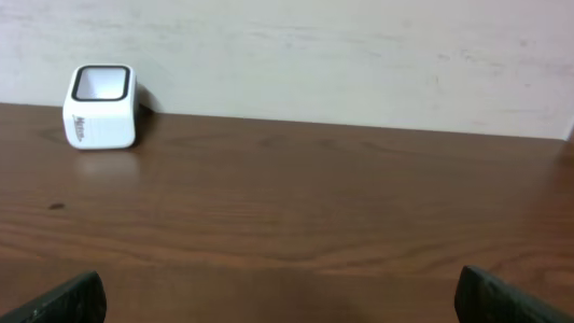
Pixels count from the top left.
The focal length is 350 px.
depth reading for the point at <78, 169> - 42.5 centimeters.
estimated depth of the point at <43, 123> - 52.6 centimeters.
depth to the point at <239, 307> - 27.8 centimeters.
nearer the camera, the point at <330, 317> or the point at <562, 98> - The point at <330, 317>.
